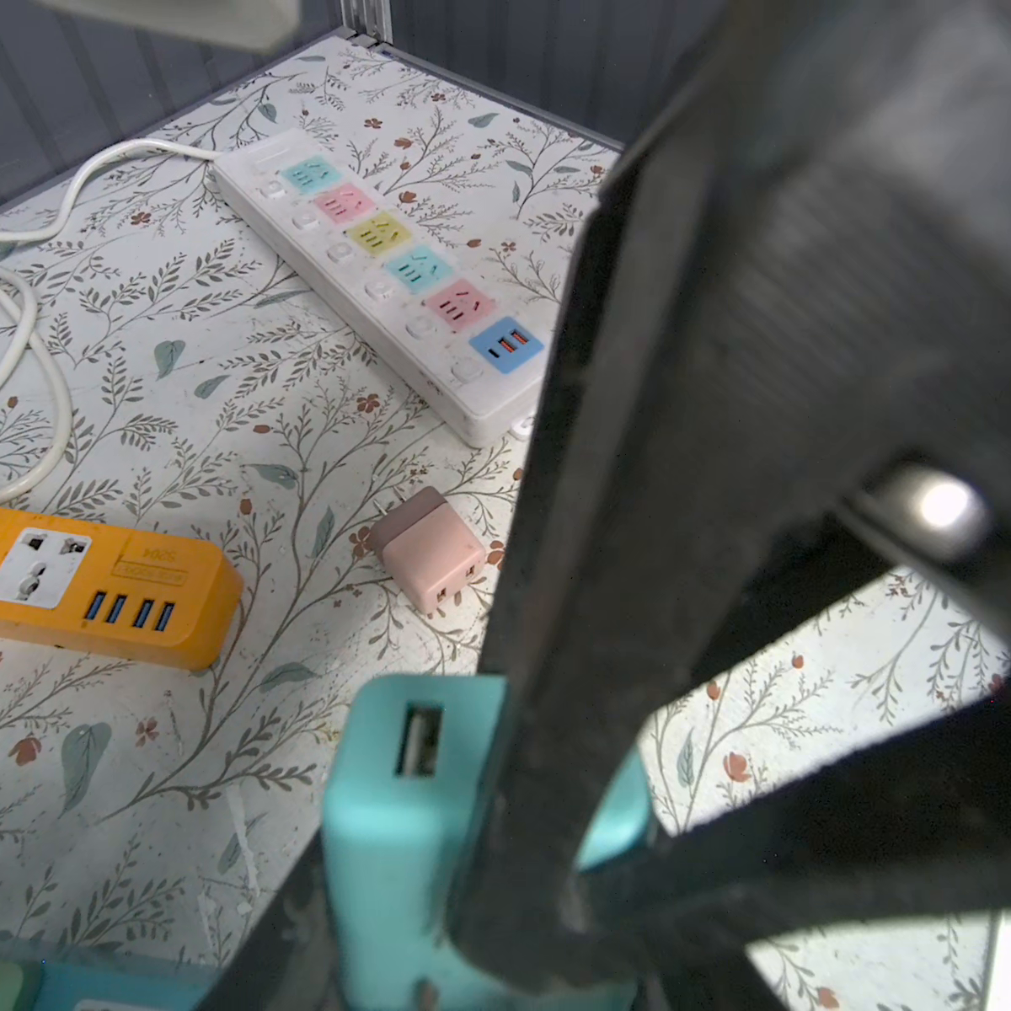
Cutting a taut straight cable from the camera to each object, which object, the teal USB charger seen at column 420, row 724 or the pink plug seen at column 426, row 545, gets the longer cable?
A. the teal USB charger
B. the pink plug
B.
Of the statements the pink plug is nearer or the teal USB charger is nearer, regarding closeness to the lens, which one holds?
A. the teal USB charger is nearer
B. the pink plug is nearer
A.
Turn the image a quarter turn counterclockwise. Which of the pink plug or the teal USB charger would then be further right?
A. the pink plug
B. the teal USB charger
B.
